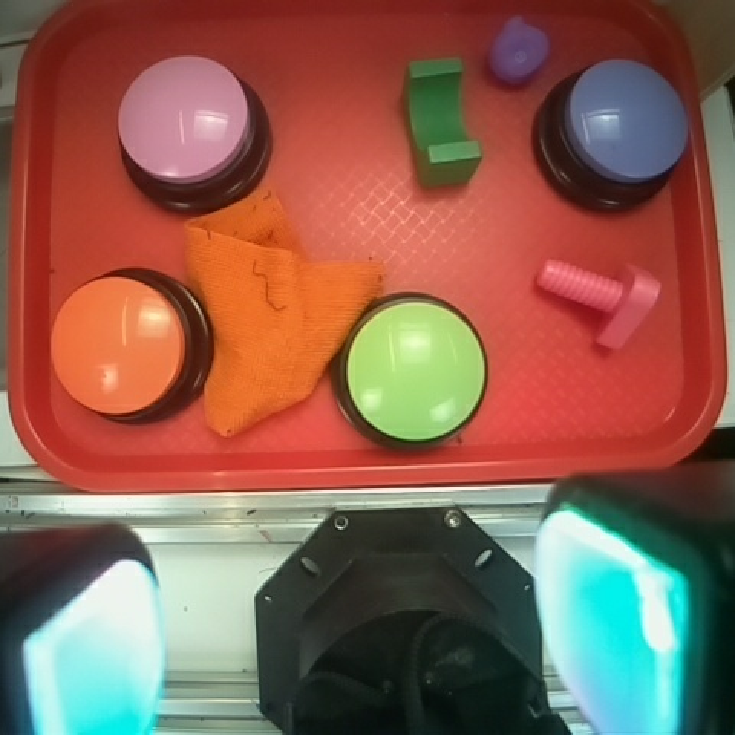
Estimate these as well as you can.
- which way does the purple-topped button move in the image to get to the red tray at (349, 444), up or down?
= down
- Picture-wise, is the pink bolt up or down from the red tray at (349, 444)?
= up
- As the image shows it, is the red tray at (349, 444) left or right of the purple-topped button?
= left
- In this gripper camera view, is the purple-topped button too wide to fit between fingers that open to 44 mm? Reply YES or NO.
= YES
- Seen in the photo, is the pink bolt positioned left or right of the red tray at (349, 444)?
= right
